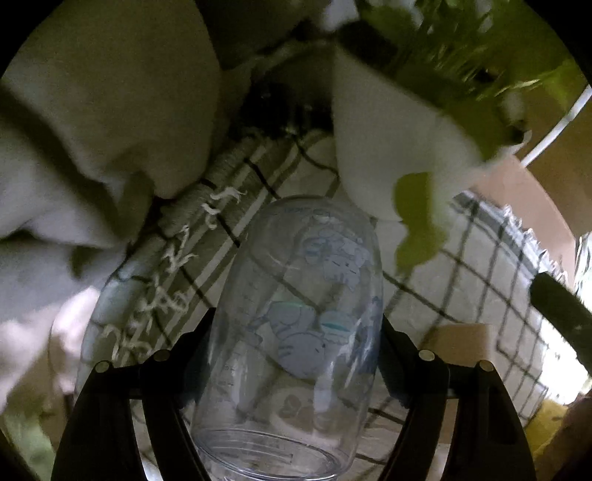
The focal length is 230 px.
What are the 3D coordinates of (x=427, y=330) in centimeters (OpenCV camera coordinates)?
(13.8, 8.2, 19.6)

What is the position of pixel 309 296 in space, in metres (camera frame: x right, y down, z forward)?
(0.006, 0.016, 0.079)

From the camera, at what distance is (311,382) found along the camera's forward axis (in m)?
0.066

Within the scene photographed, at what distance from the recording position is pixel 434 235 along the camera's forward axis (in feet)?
0.322

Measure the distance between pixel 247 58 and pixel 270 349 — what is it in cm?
25.6

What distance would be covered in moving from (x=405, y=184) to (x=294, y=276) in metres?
0.069

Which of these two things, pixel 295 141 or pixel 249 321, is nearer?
pixel 249 321

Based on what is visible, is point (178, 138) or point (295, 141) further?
point (295, 141)

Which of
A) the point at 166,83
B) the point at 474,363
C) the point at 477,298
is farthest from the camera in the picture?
the point at 477,298

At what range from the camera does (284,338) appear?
0.072 meters

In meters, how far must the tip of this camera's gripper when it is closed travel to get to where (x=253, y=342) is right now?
0.060

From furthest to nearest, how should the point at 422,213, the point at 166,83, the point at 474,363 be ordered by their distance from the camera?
the point at 474,363 > the point at 422,213 > the point at 166,83

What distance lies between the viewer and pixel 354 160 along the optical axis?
149 millimetres

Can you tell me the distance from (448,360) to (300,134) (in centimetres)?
25.6

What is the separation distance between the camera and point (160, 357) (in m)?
0.069

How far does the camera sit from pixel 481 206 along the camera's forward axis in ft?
0.723

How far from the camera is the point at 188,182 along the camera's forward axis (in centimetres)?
17.8

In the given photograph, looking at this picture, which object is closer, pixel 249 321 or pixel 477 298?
pixel 249 321

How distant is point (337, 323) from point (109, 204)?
17.8 centimetres

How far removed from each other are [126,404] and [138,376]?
1.5 centimetres

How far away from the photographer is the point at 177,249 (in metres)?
0.196

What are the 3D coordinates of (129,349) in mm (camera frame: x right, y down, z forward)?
(-173, 103, 177)

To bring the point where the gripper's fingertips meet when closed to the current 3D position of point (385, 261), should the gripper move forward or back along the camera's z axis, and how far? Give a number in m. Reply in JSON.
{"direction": "forward", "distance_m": 0.083}

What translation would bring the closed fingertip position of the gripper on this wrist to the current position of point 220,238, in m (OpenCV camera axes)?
(-0.072, -0.048, 0.087)

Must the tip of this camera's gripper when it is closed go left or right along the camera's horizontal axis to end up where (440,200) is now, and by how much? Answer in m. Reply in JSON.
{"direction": "right", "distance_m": 0.070}

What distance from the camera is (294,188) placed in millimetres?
228

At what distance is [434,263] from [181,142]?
0.251 meters
